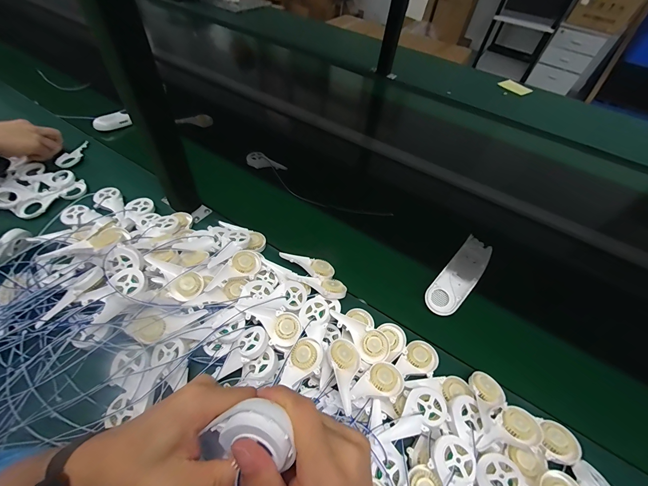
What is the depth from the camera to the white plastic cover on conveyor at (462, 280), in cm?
48.0
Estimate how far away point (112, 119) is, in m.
0.69
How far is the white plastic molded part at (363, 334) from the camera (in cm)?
39.4
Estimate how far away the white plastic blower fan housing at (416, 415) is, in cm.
33.5
